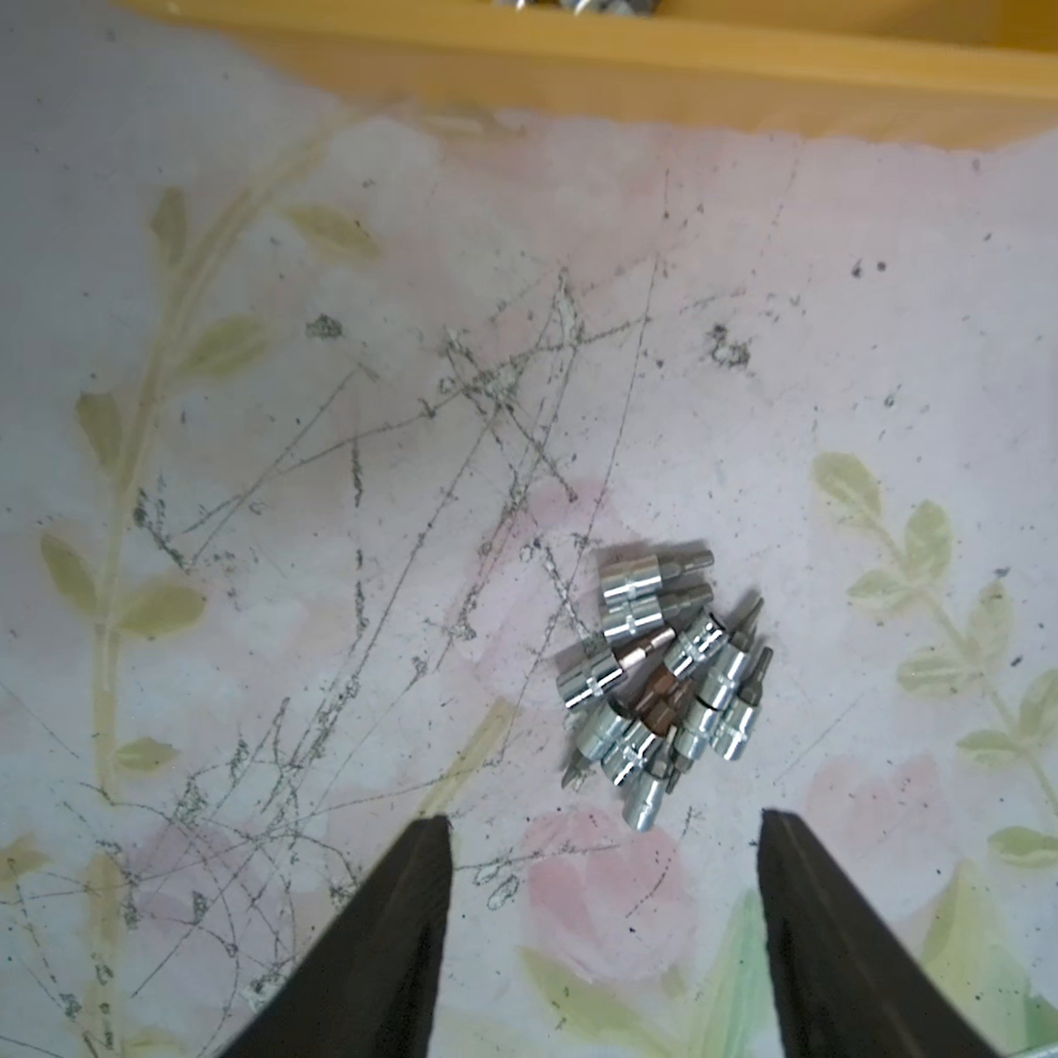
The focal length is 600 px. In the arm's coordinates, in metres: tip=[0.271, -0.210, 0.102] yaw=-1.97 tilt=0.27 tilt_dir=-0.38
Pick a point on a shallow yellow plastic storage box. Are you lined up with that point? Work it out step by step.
Shallow yellow plastic storage box: pixel (929, 71)
Where the gripper would land: (606, 642)
Offset right in the image ≈ 0.049 m
Offset up in the image ≈ 0.112 m
Image right, in the arm's axes = (cos(yaw), sin(yaw)) = (cos(-1.97), sin(-1.97)) = (-0.389, -0.921)
Image up, in the arm's axes = (-sin(yaw), cos(yaw)) = (0.921, -0.389)
Move = offset right × image right + offset up × image up = 0.049 × (-0.389, -0.921) + 0.112 × (0.921, -0.389) = (0.084, -0.089) m
Target = tip + move = (0.271, -0.210) + (0.084, -0.089) = (0.355, -0.299) m
Length of the move = √(0.084² + (-0.089)²) = 0.122 m
Lined up (within 0.02 m)? 0.122 ≥ 0.02, so no
